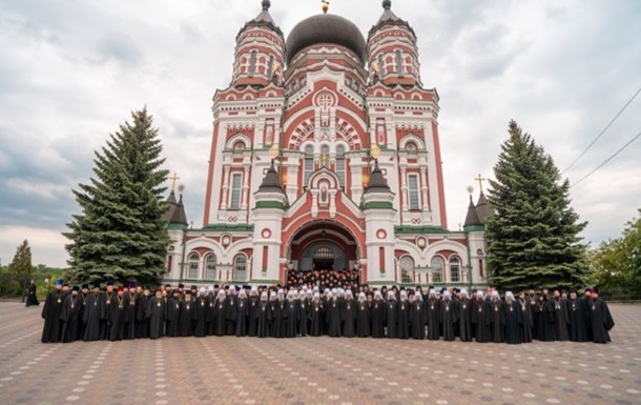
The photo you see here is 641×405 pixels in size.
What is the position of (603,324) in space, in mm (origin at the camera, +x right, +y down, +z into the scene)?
(7942, 3418, 9898)

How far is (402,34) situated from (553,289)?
72.1ft

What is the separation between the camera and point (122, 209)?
15328 millimetres

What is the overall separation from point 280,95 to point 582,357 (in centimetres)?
2157

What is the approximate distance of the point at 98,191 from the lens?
15.5 metres

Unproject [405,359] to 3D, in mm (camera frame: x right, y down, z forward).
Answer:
(1874, 3469, 7820)

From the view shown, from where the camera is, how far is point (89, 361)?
7.21 metres

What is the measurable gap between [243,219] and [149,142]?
23.9 feet

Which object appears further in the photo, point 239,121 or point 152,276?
point 239,121

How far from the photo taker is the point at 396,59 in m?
27.9

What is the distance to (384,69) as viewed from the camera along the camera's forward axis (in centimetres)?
2788

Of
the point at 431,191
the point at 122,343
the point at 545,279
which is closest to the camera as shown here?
the point at 122,343

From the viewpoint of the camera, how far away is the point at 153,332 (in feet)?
33.7

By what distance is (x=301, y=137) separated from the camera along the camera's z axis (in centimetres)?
2366

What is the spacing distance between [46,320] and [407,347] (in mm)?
9549

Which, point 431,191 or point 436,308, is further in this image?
point 431,191

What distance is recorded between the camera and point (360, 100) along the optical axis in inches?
960

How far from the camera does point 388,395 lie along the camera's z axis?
5.31m

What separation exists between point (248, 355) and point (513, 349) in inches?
265

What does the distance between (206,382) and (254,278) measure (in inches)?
418

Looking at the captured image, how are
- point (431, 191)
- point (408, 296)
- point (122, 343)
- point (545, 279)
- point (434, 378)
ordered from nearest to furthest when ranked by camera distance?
point (434, 378) < point (122, 343) < point (408, 296) < point (545, 279) < point (431, 191)

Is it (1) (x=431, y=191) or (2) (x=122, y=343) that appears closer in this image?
(2) (x=122, y=343)

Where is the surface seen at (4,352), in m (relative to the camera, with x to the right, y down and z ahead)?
(-6.93, 3.30, 7.75)
